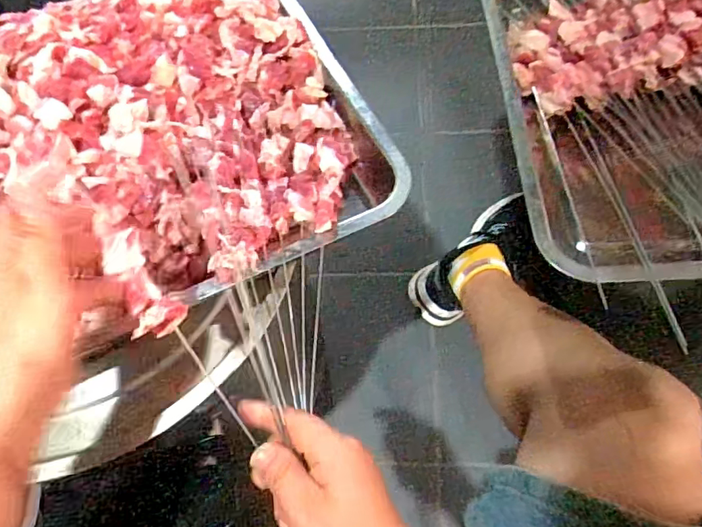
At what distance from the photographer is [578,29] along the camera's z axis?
0.475 meters

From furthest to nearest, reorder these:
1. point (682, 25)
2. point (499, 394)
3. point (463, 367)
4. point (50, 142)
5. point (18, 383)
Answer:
point (463, 367) > point (499, 394) > point (682, 25) > point (50, 142) > point (18, 383)

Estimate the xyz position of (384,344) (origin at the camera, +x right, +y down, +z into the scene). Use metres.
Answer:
(0.053, 0.128, 0.818)

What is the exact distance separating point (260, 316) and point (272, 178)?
110 mm

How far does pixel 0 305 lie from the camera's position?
10.39 inches

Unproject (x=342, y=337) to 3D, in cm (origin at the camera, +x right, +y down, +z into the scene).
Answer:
(-1.3, 11.7, 82.2)

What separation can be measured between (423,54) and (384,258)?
1.727 ft

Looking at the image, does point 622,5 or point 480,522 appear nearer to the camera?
point 480,522

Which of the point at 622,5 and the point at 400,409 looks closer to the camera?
the point at 622,5

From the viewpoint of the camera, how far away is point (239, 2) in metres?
0.493

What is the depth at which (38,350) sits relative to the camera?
271 mm

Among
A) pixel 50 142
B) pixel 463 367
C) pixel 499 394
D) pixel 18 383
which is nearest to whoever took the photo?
pixel 18 383

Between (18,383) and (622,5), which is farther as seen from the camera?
(622,5)

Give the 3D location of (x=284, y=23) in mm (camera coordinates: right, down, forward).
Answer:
(-61, -220, 477)

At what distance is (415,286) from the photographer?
2.626 feet

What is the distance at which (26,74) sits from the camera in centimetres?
41.7

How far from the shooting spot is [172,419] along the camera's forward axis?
38.7 cm

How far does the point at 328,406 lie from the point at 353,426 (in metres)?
0.048

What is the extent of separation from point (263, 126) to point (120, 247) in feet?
0.711

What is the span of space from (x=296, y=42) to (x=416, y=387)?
1.708 feet

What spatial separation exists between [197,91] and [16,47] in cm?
14.0

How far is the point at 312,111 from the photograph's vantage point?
467 millimetres

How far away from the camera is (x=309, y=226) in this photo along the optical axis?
39.3cm
